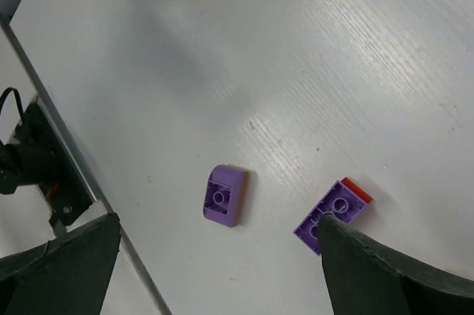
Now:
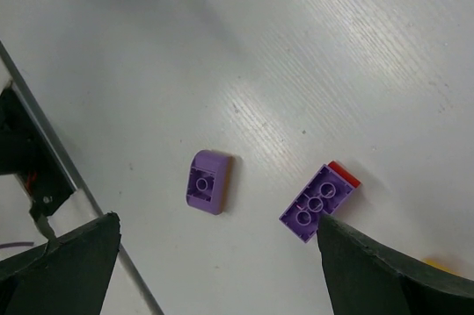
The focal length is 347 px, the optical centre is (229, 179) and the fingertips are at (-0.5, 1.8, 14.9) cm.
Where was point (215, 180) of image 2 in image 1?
[232, 194]
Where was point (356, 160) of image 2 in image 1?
[368, 176]
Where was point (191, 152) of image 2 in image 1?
[208, 166]
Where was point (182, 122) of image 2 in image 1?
[200, 138]
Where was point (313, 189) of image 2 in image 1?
[326, 204]
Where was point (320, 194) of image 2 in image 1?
[333, 209]
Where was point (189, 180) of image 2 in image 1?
[206, 193]
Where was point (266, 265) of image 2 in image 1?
[279, 277]
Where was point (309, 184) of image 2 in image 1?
[322, 199]
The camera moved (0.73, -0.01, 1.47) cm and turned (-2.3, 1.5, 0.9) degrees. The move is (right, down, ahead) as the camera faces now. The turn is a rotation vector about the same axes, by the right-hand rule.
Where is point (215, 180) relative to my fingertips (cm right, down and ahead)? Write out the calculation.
In image 1: (232, 194)
Lens distortion: small
With the camera's turn undone = (232, 194) rotated by (2.3, -1.5, -0.9) degrees = (223, 180)
Shift in x = 223 - 215 = 8 px, too small to triangulate
Depth: about 34.2 cm
Right of the camera = (x - centre x) * depth / focal length = (215 - 229) * 34.2 / 347 = -1.4 cm
Down from the camera = (y - centre y) * depth / focal length = (180 - 179) * 34.2 / 347 = 0.1 cm
From the fingertips = (right, down, depth) - fingertips = (-1.4, 0.1, 34.2) - (-0.5, 1.8, 14.9) = (-0.9, -1.7, 19.3) cm
Between the fingers? no
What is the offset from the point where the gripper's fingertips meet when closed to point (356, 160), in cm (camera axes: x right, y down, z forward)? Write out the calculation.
In image 1: (368, 176)
Lens distortion: small
With the camera's turn undone = (368, 176) rotated by (2.3, -1.5, -0.9) degrees = (358, 160)
Shift in x = 358 - 356 = 2 px, too small to triangulate
Depth: about 30.6 cm
Right of the camera = (x - centre x) * depth / focal length = (356 - 229) * 30.6 / 347 = 11.2 cm
Down from the camera = (y - centre y) * depth / focal length = (160 - 179) * 30.6 / 347 = -1.7 cm
From the fingertips = (right, down, depth) - fingertips = (11.2, -1.7, 30.6) - (-0.5, 1.8, 14.9) = (11.7, -3.5, 15.7) cm
Between the fingers? no
